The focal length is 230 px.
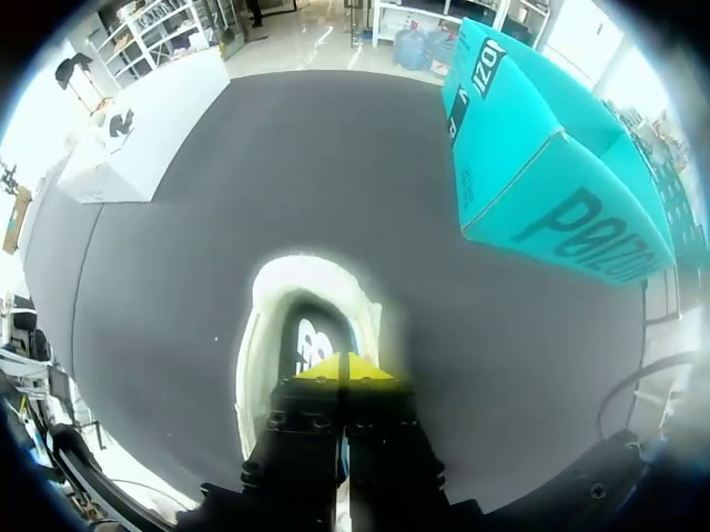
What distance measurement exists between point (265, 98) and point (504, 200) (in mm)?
358

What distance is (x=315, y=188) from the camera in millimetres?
231

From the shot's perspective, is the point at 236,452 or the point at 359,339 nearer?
the point at 359,339

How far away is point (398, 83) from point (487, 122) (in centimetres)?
22.8

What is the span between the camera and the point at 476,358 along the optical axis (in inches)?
7.34

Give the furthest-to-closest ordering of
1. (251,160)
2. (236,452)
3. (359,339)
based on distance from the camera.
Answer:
(251,160) > (236,452) > (359,339)

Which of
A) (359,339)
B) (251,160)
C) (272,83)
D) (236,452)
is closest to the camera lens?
(359,339)

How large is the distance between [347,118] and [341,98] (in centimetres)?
5.3

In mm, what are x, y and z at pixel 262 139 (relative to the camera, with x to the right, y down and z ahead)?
(-110, -167, 254)

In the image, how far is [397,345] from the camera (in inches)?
7.56

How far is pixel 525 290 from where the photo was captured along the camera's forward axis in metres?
0.201

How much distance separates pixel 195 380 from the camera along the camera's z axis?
182mm

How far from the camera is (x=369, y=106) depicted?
0.878 feet

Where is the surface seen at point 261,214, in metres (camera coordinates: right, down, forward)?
(-0.089, -0.056, 0.225)

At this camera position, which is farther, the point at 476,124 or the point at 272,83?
the point at 272,83

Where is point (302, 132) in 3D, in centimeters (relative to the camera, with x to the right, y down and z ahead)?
(-5.7, -17.1, 25.5)

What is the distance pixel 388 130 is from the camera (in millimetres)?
254

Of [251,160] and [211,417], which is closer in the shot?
[211,417]

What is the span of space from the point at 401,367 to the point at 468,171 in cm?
19.7

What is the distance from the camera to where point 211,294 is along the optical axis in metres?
0.204

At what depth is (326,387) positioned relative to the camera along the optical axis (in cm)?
7.8

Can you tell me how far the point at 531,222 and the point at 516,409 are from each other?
0.640 ft

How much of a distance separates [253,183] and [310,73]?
0.256 m
